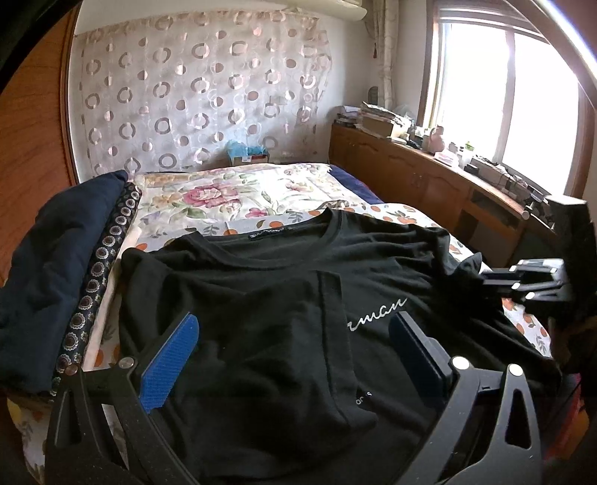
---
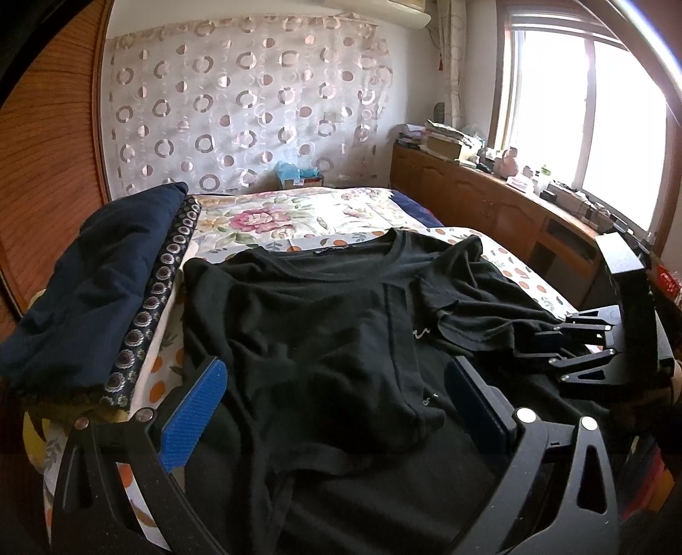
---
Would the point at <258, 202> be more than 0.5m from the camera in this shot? Yes
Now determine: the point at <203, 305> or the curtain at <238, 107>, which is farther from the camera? The curtain at <238, 107>
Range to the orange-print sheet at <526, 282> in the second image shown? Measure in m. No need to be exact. 0.33m
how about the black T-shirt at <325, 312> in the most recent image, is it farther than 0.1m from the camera Yes
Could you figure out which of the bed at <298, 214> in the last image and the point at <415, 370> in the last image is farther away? The bed at <298, 214> in the last image
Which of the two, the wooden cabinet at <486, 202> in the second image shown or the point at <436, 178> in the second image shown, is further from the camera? The point at <436, 178> in the second image shown
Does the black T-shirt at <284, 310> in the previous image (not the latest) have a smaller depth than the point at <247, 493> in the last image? No
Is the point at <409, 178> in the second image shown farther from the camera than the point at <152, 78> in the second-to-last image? Yes
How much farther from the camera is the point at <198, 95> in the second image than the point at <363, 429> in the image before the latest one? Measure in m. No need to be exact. 1.13m
